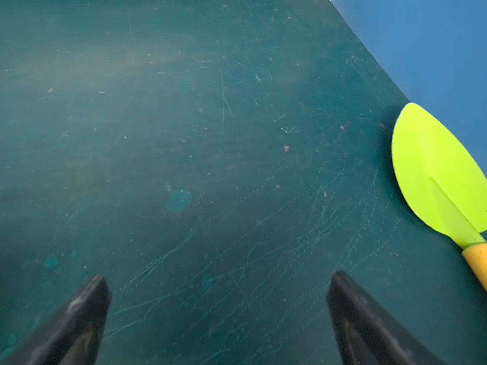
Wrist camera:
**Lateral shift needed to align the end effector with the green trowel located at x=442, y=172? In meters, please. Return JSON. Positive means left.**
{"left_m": -0.188}

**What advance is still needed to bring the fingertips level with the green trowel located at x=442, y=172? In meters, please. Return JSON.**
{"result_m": 0.118}

